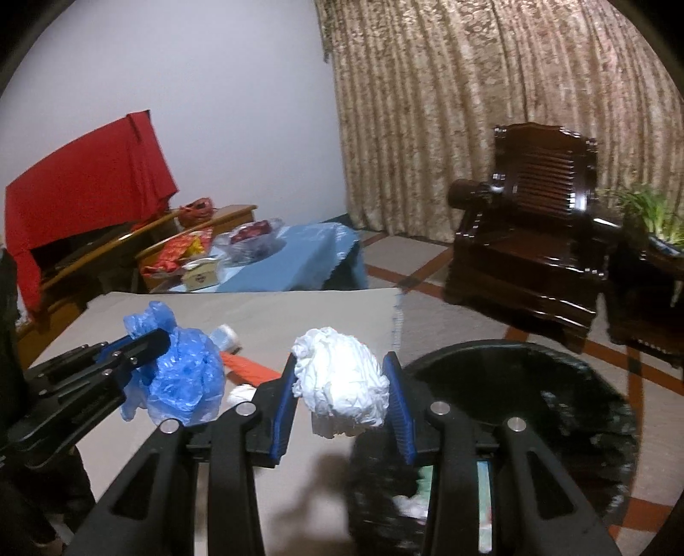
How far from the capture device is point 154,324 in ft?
0.501

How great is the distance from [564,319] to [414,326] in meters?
0.716

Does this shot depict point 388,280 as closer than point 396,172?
Yes

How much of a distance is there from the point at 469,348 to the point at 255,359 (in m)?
0.334

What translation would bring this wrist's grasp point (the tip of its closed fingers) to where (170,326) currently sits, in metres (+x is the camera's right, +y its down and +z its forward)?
(-0.127, -0.011, 0.034)

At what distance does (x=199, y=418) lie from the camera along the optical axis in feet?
0.449

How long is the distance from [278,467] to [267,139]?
2.211 m

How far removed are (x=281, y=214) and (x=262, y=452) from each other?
2.267m

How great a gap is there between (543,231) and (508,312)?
56.8 centimetres

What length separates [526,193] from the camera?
1204 mm

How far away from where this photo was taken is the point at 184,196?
5.008ft

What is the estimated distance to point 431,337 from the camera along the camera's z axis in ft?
3.631

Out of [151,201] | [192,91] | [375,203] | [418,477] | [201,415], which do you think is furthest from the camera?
[375,203]

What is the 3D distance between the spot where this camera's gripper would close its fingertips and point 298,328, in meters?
0.356

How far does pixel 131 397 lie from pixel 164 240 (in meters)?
1.437

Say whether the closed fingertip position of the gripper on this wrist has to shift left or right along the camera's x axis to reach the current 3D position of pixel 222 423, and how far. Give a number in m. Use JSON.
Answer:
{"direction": "left", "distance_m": 0.038}

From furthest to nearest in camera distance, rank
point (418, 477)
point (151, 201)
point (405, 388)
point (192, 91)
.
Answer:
point (192, 91), point (151, 201), point (418, 477), point (405, 388)

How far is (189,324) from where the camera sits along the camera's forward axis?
53.5cm

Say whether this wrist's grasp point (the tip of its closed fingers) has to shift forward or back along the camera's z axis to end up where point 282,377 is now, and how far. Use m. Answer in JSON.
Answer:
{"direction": "back", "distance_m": 0.031}

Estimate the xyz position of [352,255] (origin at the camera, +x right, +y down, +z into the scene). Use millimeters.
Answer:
(45, -154, 1114)

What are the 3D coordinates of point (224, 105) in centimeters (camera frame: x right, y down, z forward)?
(-89.0, -140.1, 147.1)

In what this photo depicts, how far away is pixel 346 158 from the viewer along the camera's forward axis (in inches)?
94.43

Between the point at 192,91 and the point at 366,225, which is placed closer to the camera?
the point at 192,91

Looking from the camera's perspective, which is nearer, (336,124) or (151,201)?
(151,201)

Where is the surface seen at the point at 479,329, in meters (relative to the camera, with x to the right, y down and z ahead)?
(0.636, 0.175, 1.091)

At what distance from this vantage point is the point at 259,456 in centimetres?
6.2

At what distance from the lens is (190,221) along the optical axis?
1.344 metres
